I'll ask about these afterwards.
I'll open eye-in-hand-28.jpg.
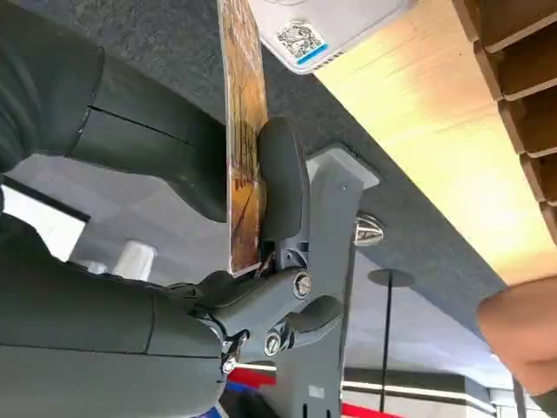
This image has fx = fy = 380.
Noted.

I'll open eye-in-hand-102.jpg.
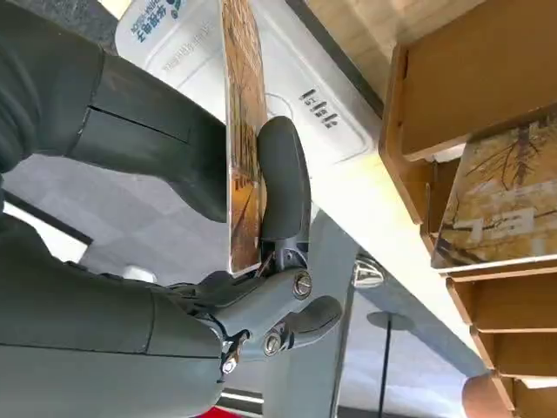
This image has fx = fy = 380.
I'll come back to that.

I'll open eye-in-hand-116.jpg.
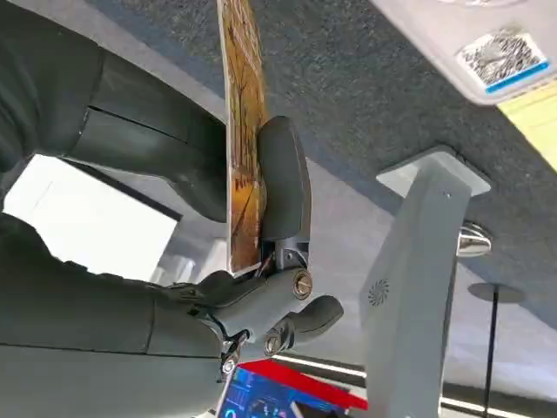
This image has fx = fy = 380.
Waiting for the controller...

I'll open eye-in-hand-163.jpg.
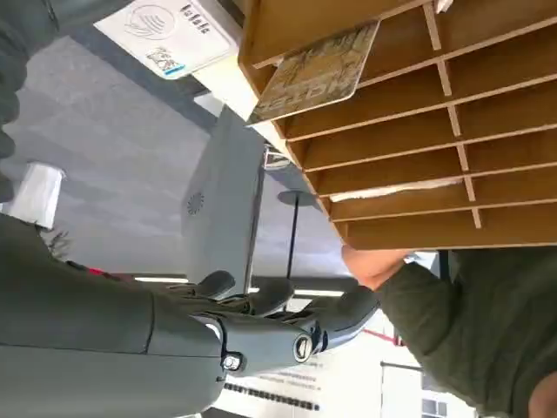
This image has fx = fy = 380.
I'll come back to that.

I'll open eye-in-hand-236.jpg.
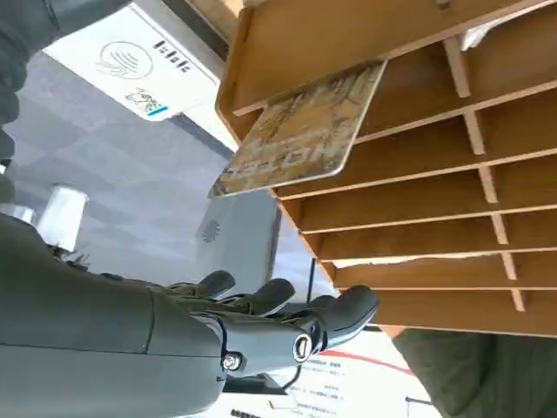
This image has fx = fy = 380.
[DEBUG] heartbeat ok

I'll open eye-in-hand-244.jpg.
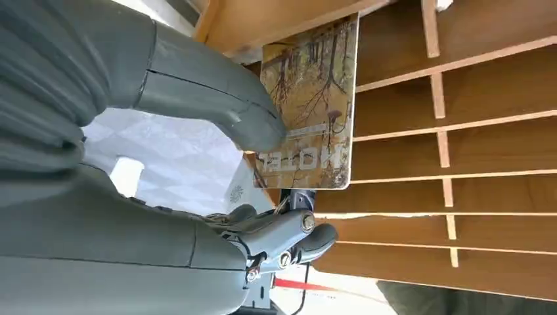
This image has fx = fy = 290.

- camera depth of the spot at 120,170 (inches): 103.7
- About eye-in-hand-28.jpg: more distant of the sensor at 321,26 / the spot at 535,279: spot at 535,279
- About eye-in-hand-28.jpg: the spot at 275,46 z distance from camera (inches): 8.5
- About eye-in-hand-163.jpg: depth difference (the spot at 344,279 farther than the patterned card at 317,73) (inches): 215.6
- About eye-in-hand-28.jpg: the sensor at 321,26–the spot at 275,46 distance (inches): 1.1
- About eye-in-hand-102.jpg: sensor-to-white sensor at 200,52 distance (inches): 6.9
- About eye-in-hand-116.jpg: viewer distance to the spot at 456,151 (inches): 51.9
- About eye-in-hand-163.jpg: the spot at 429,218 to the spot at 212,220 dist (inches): 44.5
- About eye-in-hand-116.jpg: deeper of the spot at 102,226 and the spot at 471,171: spot at 102,226
